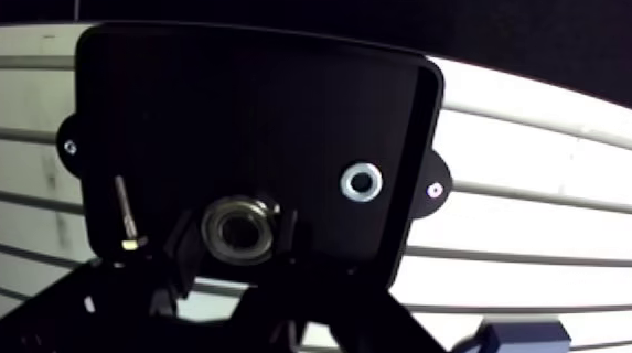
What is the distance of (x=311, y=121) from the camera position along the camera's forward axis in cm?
23.1

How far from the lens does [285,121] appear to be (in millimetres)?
231

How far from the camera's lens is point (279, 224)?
0.169 meters

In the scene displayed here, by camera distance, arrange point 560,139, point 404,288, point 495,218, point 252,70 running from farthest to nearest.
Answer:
1. point 404,288
2. point 495,218
3. point 560,139
4. point 252,70

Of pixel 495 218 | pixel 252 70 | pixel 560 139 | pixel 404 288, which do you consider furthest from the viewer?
pixel 404 288

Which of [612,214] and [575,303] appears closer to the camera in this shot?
[612,214]

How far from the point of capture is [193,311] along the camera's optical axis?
290 mm

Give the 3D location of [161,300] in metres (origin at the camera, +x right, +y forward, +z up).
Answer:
(-0.047, 0.120, -0.038)

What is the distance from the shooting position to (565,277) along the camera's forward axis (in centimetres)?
28.7

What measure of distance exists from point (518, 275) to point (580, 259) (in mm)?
60

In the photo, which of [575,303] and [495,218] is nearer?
[495,218]

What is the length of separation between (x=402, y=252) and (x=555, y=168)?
11.9 centimetres

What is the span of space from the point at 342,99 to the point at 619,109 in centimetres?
19.3

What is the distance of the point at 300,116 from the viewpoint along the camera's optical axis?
9.06 inches

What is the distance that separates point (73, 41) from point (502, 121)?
0.262 meters

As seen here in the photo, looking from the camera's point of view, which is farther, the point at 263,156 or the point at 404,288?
the point at 404,288

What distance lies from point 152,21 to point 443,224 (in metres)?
0.216

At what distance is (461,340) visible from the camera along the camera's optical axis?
1.013ft

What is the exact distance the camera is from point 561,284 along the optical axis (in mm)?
290

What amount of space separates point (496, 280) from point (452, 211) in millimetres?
75

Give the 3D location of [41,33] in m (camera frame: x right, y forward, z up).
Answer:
(-0.168, 0.209, 0.089)

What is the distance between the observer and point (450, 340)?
0.309 meters

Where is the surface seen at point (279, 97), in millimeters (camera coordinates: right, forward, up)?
(-20, 226, 43)
